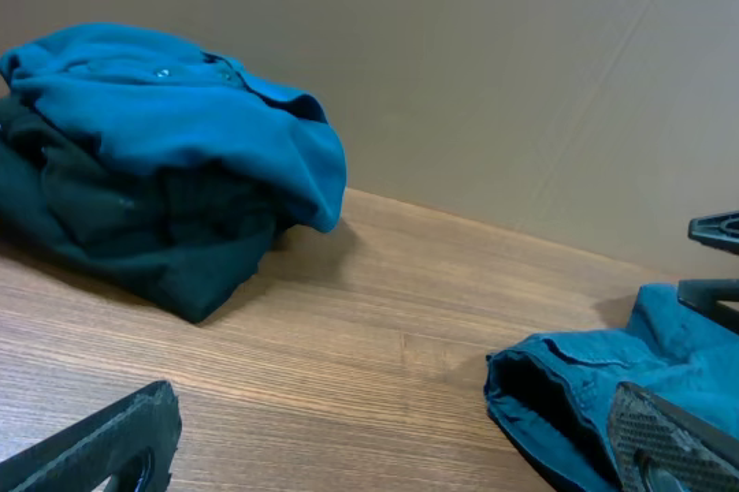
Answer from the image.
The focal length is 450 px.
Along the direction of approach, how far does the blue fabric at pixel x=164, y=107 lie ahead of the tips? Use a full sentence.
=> The along-axis distance from the fingertips to the blue fabric at pixel x=164, y=107 works out to 25.8 centimeters.
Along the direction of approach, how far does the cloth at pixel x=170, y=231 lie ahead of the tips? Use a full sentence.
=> The along-axis distance from the fingertips to the cloth at pixel x=170, y=231 works out to 22.4 centimeters.
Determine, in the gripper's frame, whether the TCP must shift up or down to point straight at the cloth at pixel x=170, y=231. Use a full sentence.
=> For pointing at the cloth at pixel x=170, y=231, the required vertical shift in the end effector's frame is down.
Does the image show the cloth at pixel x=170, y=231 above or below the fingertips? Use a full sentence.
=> In the image, the cloth at pixel x=170, y=231 is above the fingertips.
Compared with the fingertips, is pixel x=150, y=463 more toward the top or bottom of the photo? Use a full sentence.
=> Pixel x=150, y=463 is closer to the bottom edge than the fingertips.
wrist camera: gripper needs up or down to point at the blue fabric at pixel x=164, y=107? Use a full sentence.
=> To point right at the blue fabric at pixel x=164, y=107, the image-frame shift for the gripper is up.
